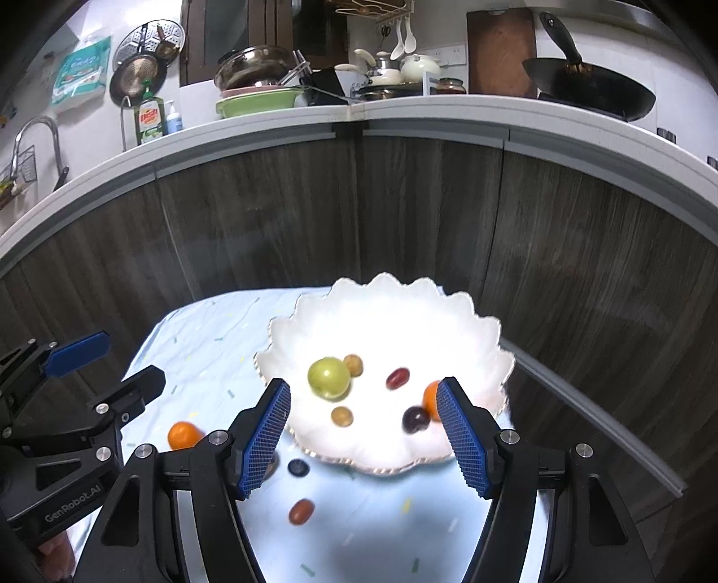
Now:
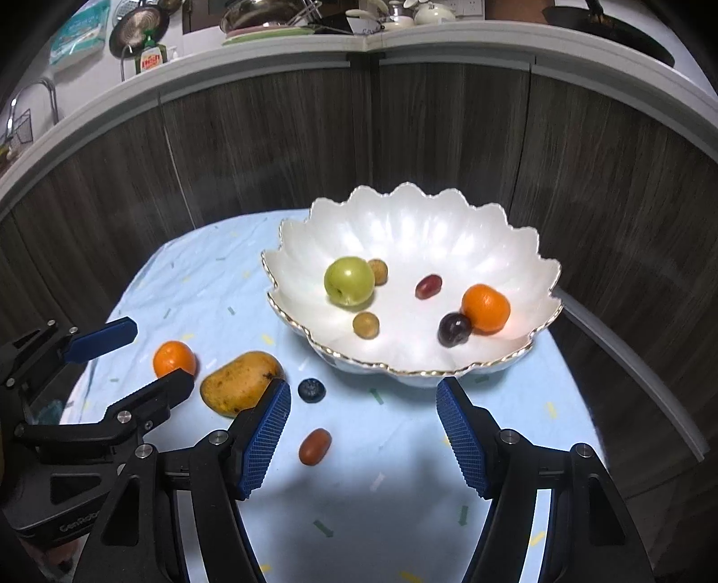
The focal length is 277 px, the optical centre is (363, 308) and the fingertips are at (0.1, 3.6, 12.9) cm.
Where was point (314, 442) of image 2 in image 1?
[301, 508]
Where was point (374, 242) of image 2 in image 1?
[353, 334]
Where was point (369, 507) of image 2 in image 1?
[343, 557]
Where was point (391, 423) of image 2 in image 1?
[360, 495]
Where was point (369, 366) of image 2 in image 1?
[337, 461]
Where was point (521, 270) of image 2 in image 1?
[480, 361]
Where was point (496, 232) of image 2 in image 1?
[463, 321]
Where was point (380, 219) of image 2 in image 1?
[359, 310]
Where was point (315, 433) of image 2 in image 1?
[301, 502]
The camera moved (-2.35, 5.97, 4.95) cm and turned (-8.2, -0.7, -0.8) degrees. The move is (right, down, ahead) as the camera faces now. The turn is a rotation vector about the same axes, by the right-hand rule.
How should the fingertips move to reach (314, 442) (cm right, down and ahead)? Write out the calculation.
Same point in image 1: (301, 508)
Lens distortion: too large to triangulate
Depth by eye ≈ 17.5 cm
Right of the camera ≈ -3.4 cm
Down from the camera ≈ 9.4 cm
From the fingertips = (right, down, depth) - fingertips = (-3.4, 9.4, 17.5) - (0.1, 3.6, 12.9) = (-3.5, 5.8, 4.6) cm
Would closing now pinch that exact spot? no
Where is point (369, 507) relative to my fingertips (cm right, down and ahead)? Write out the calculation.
Same point in image 1: (343, 557)
Lens distortion: too large to triangulate
Depth by eye ≈ 15.0 cm
Right of the camera ≈ 0.4 cm
Down from the camera ≈ 13.3 cm
From the fingertips = (right, down, depth) - fingertips = (0.4, 13.3, 15.0) - (0.1, 3.6, 12.9) = (0.3, 9.7, 2.1) cm
Would closing now pinch that exact spot? no
